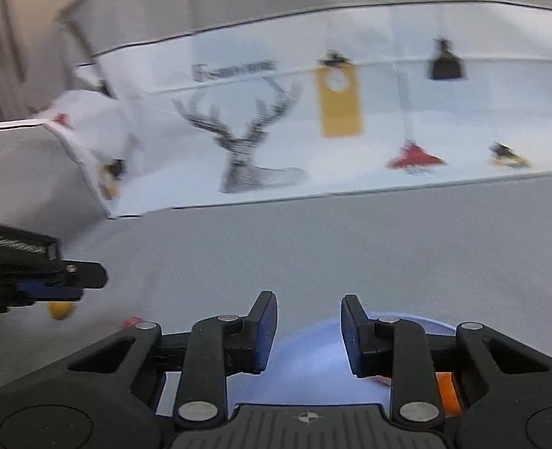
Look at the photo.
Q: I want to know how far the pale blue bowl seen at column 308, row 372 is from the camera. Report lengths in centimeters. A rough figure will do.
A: 27 cm
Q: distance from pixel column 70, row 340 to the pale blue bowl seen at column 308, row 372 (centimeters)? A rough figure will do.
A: 25 cm
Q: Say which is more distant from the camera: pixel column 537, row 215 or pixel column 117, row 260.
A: pixel column 117, row 260
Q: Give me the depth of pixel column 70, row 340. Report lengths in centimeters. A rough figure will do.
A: 34 cm
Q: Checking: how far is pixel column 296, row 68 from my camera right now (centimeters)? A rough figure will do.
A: 53 cm
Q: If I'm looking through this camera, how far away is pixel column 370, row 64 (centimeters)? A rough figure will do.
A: 51 cm
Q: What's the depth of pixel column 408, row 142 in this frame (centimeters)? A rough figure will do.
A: 51 cm
